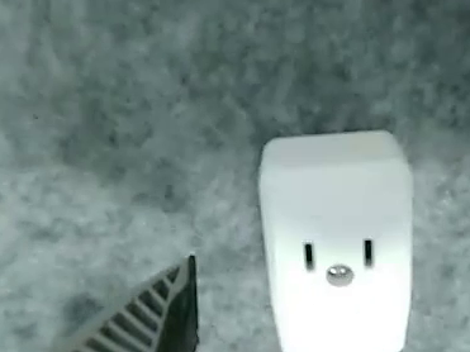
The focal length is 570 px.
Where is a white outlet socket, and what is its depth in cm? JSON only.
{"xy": [336, 243], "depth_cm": 11.9}
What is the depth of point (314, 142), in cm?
12.2
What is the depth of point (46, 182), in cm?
14.1
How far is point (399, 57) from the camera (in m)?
0.13
